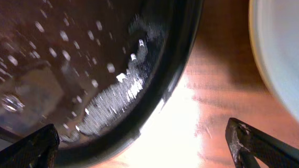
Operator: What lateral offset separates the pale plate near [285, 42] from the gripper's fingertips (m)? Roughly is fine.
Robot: Approximately 0.08 metres to the right.
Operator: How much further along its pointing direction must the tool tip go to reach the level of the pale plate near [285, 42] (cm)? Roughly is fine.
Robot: 2 centimetres from the fingertips.
